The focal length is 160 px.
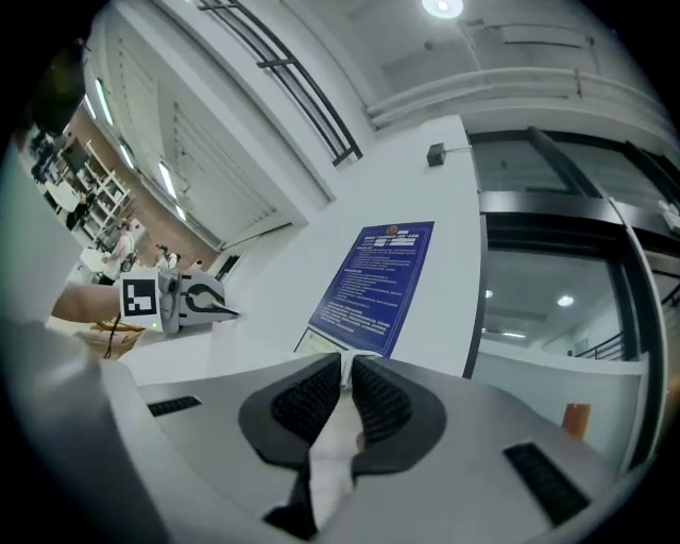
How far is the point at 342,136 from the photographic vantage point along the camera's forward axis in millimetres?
1620

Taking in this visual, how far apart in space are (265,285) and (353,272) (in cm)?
67.1

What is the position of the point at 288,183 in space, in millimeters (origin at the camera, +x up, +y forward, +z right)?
(644, 1024, -396)

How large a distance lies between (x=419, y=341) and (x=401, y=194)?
66.5 centimetres

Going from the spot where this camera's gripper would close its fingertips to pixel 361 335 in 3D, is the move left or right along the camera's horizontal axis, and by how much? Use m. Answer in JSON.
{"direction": "right", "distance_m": 0.052}

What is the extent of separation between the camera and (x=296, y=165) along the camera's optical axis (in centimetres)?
104.1

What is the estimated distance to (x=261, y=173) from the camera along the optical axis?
92.5cm

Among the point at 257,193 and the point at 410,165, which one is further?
the point at 257,193

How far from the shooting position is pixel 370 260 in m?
0.541

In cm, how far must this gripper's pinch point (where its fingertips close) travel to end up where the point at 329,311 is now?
40.7

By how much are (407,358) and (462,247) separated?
0.328 m

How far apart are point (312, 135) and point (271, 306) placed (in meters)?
1.254

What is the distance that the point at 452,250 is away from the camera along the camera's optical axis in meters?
0.395

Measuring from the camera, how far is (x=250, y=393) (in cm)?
5.2

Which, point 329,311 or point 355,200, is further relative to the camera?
point 355,200

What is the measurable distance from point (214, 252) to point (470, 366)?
22.282 feet

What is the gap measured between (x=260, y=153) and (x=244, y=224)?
217.9 centimetres

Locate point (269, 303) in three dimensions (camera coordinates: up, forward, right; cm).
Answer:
(-15.4, 78.1, -38.7)

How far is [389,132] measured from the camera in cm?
209.1

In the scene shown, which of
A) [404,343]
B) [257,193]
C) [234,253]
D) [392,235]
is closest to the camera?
[404,343]

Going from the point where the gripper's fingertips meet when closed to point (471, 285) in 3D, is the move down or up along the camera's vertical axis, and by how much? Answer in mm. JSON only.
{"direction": "up", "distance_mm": 26}

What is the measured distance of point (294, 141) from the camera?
0.919 metres

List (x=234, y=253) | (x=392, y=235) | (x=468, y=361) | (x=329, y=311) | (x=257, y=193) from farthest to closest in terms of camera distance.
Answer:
(x=234, y=253), (x=257, y=193), (x=392, y=235), (x=329, y=311), (x=468, y=361)

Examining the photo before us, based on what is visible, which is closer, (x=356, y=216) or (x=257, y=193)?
(x=356, y=216)

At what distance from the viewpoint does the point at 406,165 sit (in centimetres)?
90.8

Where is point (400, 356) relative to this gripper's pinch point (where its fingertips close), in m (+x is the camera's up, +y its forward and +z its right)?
(-0.126, 0.208, 0.128)

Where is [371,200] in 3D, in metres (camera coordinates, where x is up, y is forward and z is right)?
(0.405, 0.836, 0.150)
